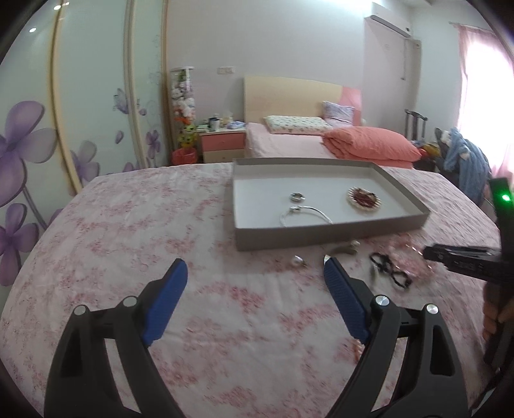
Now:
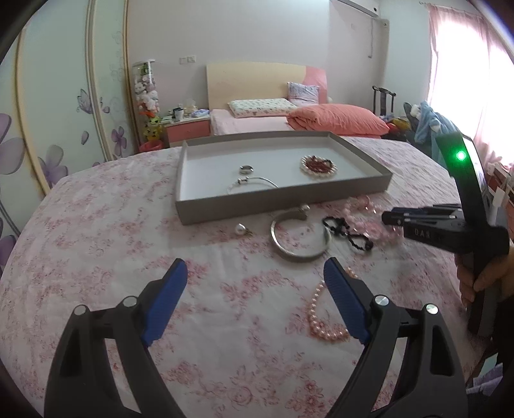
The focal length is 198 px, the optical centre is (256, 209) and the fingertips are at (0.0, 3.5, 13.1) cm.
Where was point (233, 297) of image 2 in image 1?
[289, 327]
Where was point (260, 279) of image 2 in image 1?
[314, 311]
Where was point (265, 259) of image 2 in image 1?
[319, 292]
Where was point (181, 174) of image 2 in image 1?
[233, 196]
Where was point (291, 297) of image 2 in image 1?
[341, 329]
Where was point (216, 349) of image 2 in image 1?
[270, 374]
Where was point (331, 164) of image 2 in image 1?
[375, 198]
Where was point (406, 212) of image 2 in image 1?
[447, 248]
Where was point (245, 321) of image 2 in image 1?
[299, 350]
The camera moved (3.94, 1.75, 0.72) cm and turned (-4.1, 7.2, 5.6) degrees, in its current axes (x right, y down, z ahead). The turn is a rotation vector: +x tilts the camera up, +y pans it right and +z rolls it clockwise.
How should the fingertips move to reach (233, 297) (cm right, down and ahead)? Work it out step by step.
Match in image 1: (289, 327)
Lens distortion: too large to triangulate
Depth: about 15.7 cm
Right of the camera: about -2.0 cm
Down from the camera: about 7.5 cm
From the fingertips = (right, down, depth) - fingertips = (-2.0, 7.5, 15.7) - (0.0, 3.5, 13.1) = (-2.0, 4.0, 2.6) cm
Between the fingers? no
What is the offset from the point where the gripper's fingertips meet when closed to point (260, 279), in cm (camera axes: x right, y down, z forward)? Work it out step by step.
Match in image 1: (314, 311)
Lens distortion: too large to triangulate
Depth: about 17.2 cm
Right of the camera: about 0.4 cm
Down from the camera: about 6.3 cm
From the fingertips = (right, down, depth) - fingertips = (0.4, 6.3, 17.2) - (0.0, 3.5, 13.1) = (0.4, 2.8, 4.1) cm
Between the fingers? no
